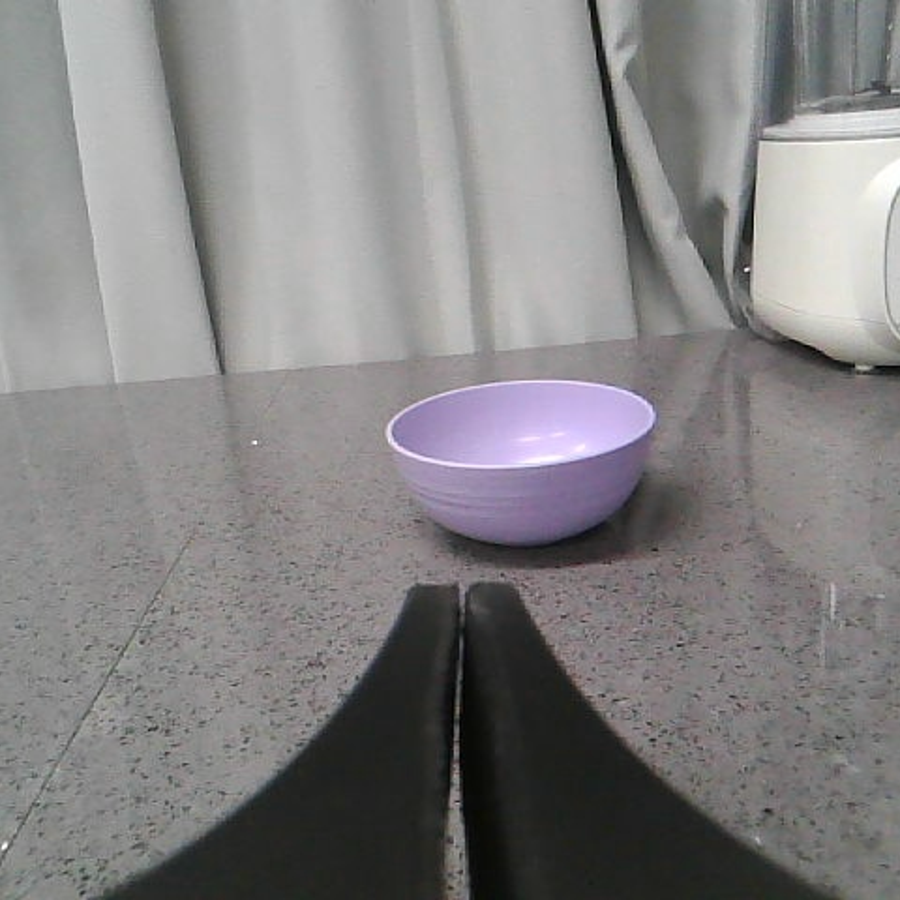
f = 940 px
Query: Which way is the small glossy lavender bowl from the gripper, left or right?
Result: Going by the photo, right.
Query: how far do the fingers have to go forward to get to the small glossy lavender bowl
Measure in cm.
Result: Roughly 27 centimetres.
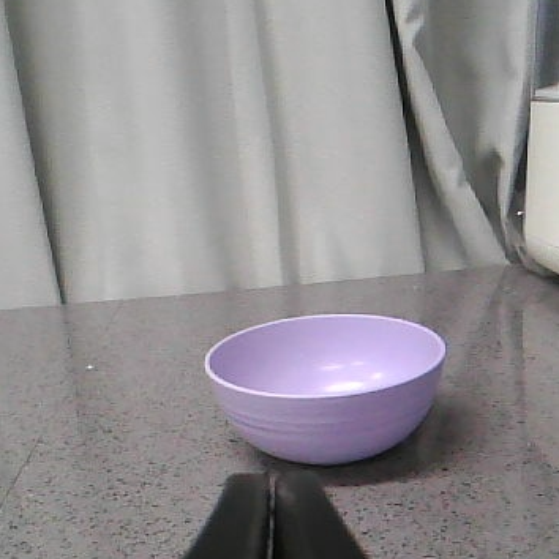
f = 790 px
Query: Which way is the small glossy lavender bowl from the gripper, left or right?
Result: Going by the photo, right.
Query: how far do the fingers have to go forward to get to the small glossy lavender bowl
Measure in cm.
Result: Roughly 36 centimetres.
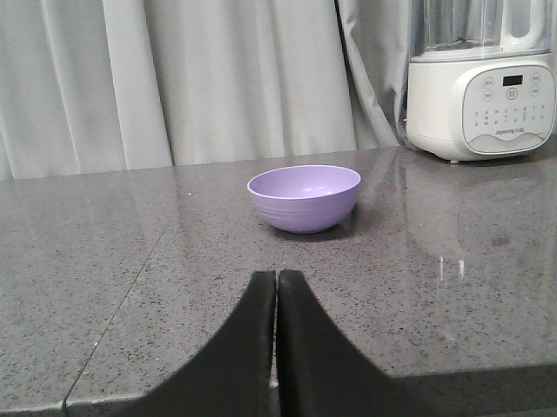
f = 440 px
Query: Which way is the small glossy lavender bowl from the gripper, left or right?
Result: Going by the photo, right.
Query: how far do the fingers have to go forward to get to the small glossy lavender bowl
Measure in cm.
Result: Roughly 32 centimetres.
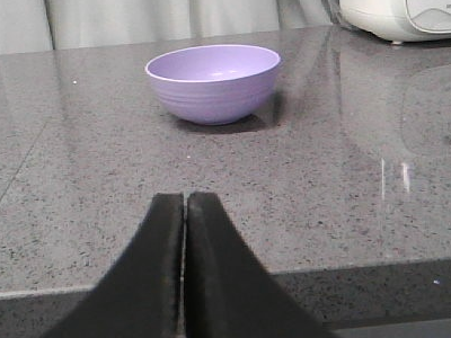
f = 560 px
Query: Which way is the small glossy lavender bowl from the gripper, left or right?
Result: Going by the photo, right.
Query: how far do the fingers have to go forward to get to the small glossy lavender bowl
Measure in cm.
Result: Roughly 37 centimetres.
